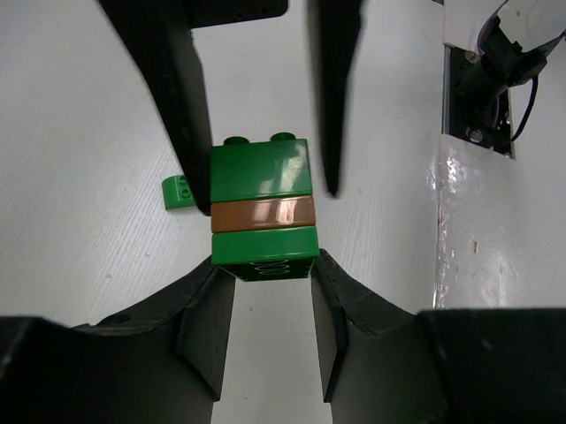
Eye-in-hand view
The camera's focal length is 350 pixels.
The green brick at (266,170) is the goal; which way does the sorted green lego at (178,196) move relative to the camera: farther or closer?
closer
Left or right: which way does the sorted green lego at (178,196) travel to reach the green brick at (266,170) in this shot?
right
